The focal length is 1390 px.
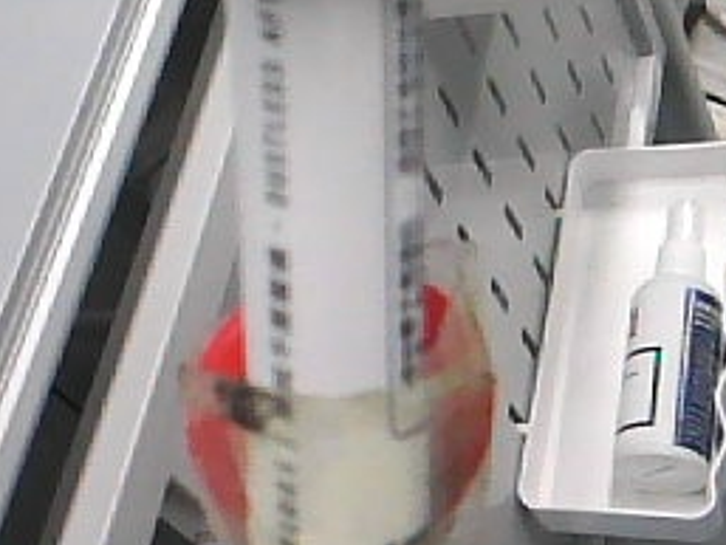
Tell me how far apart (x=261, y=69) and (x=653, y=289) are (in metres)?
0.56

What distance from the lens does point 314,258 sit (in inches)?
4.06

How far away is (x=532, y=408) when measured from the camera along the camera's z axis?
0.65 m

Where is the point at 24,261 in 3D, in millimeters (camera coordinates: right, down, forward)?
(-77, -3, 315)

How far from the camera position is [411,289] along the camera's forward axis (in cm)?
10.7

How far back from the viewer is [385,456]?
10.8 cm

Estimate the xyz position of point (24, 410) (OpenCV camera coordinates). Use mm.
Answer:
(-76, 31, 307)

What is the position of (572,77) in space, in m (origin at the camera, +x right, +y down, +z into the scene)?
(0.109, -0.102, 0.737)

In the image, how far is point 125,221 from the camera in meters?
0.35

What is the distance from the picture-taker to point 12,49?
31.4 centimetres

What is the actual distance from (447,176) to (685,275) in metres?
0.14

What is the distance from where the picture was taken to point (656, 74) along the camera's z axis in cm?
84.9

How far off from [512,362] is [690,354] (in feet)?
0.25

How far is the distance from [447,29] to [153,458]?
28.7cm

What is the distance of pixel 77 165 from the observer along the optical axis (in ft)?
1.09

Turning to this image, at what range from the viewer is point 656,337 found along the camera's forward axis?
628 millimetres
